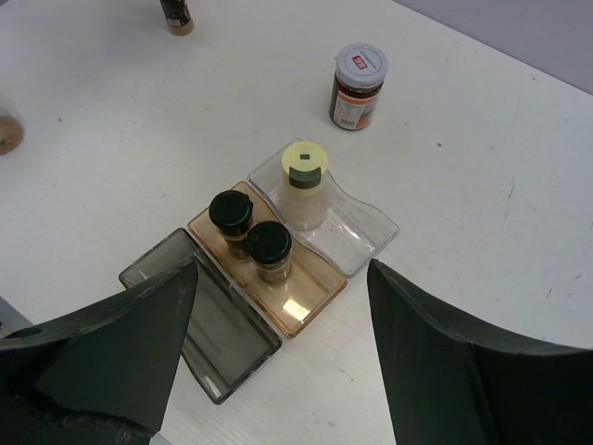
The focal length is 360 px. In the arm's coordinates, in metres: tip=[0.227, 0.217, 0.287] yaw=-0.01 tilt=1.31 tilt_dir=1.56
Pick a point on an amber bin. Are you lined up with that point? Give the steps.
Amber bin: pixel (293, 303)
Going straight down, the gripper lands at: (289, 345)
Error right in the picture ~ 0.004 m
Error up in the picture ~ 0.045 m
Picture right, in the arm's axes = (cos(yaw), sin(yaw)) = (cos(-0.01), sin(-0.01)) = (1.000, -0.010)
Picture up, in the arm's axes = (-sin(yaw), cos(yaw)) = (0.010, 1.000)
Move = error right * picture right + error up * picture up = 0.004 * (1.000, -0.010) + 0.045 * (0.010, 1.000) = (0.004, 0.045) m
Target = tip + move = (0.227, 0.217) + (0.004, 0.045) = (0.231, 0.262) m
Distance to move = sqrt(0.004**2 + 0.045**2) = 0.045 m
Lined up (within 0.02 m)? 0.045 >= 0.02, so no
